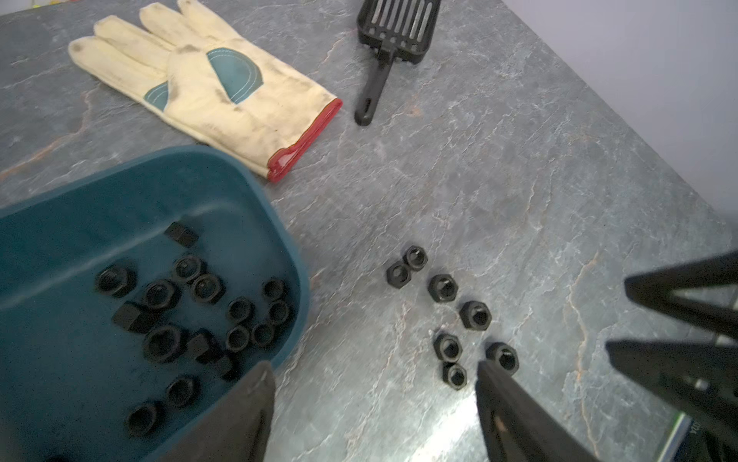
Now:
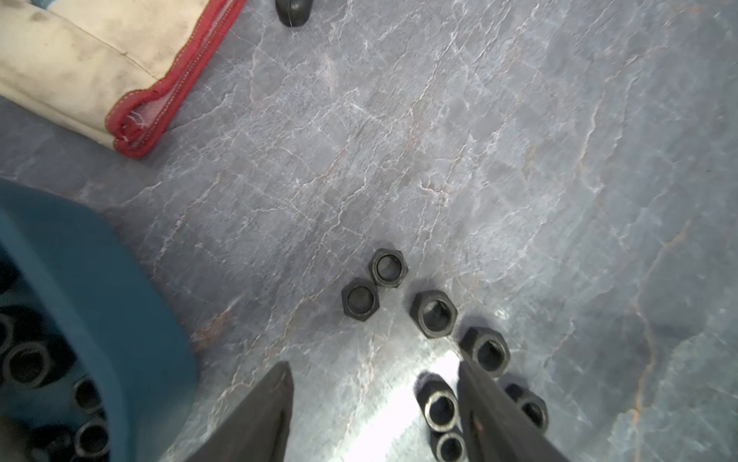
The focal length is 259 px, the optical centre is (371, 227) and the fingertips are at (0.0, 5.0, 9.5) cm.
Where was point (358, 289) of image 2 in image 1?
[398, 267]
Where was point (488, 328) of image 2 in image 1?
[478, 301]
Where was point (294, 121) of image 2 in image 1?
[361, 173]
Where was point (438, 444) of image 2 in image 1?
[449, 374]
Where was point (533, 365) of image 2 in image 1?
[508, 333]
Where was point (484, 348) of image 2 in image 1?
[475, 313]
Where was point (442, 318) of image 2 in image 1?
[449, 289]
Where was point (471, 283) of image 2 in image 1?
[465, 276]
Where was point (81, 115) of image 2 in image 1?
[252, 157]
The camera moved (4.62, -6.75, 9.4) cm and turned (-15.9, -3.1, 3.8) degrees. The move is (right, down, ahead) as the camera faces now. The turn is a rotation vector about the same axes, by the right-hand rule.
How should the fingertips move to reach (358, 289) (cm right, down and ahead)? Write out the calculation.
Match in image 1: (398, 267)
Lens distortion: small
With the camera's turn undone = (398, 267) rotated by (15.9, 3.1, -3.8) degrees = (412, 192)
Parallax in y = 192 - 289 = -97 px
Pixels from centre = 192 - 227 = -35 px
Depth = (focal length × move down - pixels from centre × move ahead) / parallax = (259 × (-6.75) - (-35) × 9.4) / (-97) = (-1748.25 - (-329)) / (-97) = -1419.25 / (-97) = 14.6 cm
Right of the camera ≈ -0.7 cm
Down from the camera ≈ 3.3 cm
From the fingertips = (right, down, depth) - fingertips = (-0.7, 3.3, 14.6) - (0.0, 5.0, 9.5) = (-0.7, -1.7, 5.1) cm
Between the fingers? no
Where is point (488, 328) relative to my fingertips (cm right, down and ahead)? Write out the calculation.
Match in image 1: (478, 301)
Lens distortion: small
With the camera's turn undone = (478, 301) rotated by (15.9, 3.1, -3.8) degrees = (493, 221)
Parallax in y = 221 - 328 = -107 px
Pixels from centre = 221 - 227 = -6 px
Depth = (focal length × move down - pixels from centre × move ahead) / parallax = (259 × (-6.75) - (-6) × 9.4) / (-107) = (-1748.25 - (-56.4)) / (-107) = -1691.85 / (-107) = 15.8 cm
Right of the camera ≈ 7.1 cm
Down from the camera ≈ 5.7 cm
From the fingertips = (right, down, depth) - fingertips = (7.1, 5.7, 15.8) - (0.0, 5.0, 9.5) = (7.1, 0.7, 6.3) cm
Between the fingers? no
